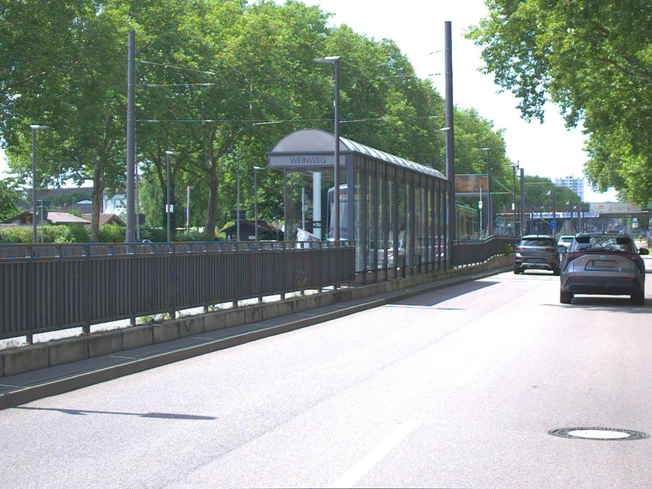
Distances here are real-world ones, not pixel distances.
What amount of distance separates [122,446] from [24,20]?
5584 cm

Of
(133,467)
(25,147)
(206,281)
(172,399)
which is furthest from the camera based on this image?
(25,147)

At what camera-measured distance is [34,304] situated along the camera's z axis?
1317 cm

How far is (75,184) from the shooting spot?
7577 centimetres

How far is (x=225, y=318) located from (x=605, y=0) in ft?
102

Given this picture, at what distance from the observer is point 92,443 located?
995 centimetres

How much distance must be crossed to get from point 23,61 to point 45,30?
2.26 m

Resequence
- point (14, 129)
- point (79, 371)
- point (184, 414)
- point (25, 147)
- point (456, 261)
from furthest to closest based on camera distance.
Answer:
1. point (25, 147)
2. point (14, 129)
3. point (456, 261)
4. point (79, 371)
5. point (184, 414)

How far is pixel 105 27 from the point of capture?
6354cm

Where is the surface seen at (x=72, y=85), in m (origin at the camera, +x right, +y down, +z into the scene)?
(-11.50, -7.18, 63.49)

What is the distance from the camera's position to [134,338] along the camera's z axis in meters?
15.4

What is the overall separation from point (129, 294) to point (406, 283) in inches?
709

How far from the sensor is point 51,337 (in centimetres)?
1360

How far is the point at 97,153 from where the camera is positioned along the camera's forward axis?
77217 mm

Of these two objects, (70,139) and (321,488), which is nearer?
(321,488)

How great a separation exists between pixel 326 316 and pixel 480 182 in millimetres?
38302

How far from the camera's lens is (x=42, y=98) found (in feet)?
220

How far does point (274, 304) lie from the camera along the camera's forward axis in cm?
2169

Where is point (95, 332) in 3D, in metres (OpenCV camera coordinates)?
(-2.42, 0.91, 14.71)

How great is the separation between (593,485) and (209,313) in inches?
427

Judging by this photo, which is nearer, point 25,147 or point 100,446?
point 100,446

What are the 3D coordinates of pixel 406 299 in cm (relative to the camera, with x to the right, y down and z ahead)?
(175, 118, 3022)

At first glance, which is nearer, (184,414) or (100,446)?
(100,446)
